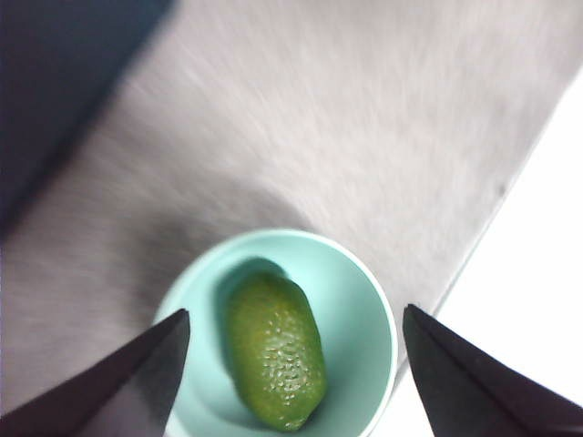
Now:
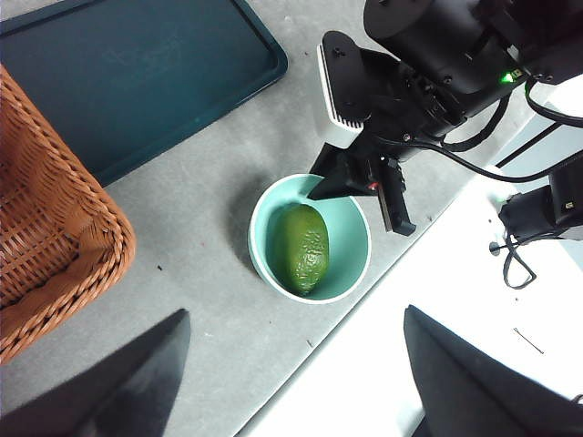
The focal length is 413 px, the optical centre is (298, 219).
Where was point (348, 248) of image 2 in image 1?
[355, 324]
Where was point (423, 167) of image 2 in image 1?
[477, 97]
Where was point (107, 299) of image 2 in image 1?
out of view
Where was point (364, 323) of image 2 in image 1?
[412, 405]
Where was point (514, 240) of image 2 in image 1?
out of view
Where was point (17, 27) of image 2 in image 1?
out of view
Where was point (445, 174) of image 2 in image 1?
[520, 97]
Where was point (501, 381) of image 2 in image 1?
on the gripper
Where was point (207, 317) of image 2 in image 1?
out of view
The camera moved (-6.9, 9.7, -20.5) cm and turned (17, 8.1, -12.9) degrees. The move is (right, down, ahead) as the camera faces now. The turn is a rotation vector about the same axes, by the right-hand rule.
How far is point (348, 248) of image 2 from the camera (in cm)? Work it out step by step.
Match in image 1: (355, 324)
Lens distortion: small
Corrected for the turn = (355, 324) rotated by (-17, -8.1, 12.9) degrees = (257, 473)
Parallax in y = 473 - 248 = 225 px
Pixels from centre = 473 - 219 = 254 px
Depth = (focal length * move down - pixels from centre * move ahead) / parallax = (413 * 9.7 - 254 * (-20.5)) / 225 = (4006.1 - (-5207)) / 225 = 9213.1 / 225 = 40.9 cm
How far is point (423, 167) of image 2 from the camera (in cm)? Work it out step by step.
Match in image 1: (477, 97)
Lens distortion: small
Corrected for the turn = (477, 97) rotated by (-17, -8.1, 12.9) degrees = (415, 258)
Parallax in y = 258 - 167 = 91 px
Pixels from centre = 258 - 219 = 39 px
Depth = (focal length * move down - pixels from centre * move ahead) / parallax = (413 * 9.7 - 39 * (-20.5)) / 91 = (4006.1 - (-799.5)) / 91 = 4805.6 / 91 = 52.8 cm
